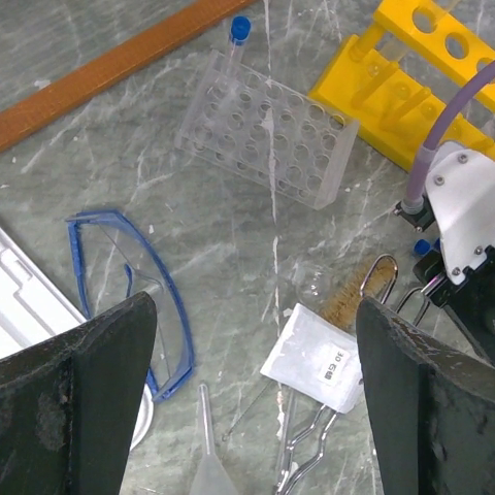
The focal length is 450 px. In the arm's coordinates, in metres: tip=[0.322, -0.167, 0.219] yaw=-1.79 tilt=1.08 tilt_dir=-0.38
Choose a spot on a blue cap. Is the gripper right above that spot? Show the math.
Blue cap: at (239, 31)
Where the gripper would land: (187, 314)
Gap right in the image ≈ 0.017 m
Gap up in the image ≈ 0.186 m
Image right, in the arm's axes = (cos(yaw), sin(yaw)) = (cos(-1.79), sin(-1.79)) = (-0.217, -0.976)
Image up, in the arm's axes = (-sin(yaw), cos(yaw)) = (0.976, -0.217)
Move = gap right · image right + gap up · image up = 0.017 · (-0.217, -0.976) + 0.186 · (0.976, -0.217) = (0.178, -0.057) m
Goal = tip + move = (0.322, -0.167) + (0.178, -0.057) = (0.500, -0.224) m
Distance to move = √(0.178² + (-0.057)²) = 0.187 m
Lined up (within 0.02 m)? 0.187 ≥ 0.02, so no
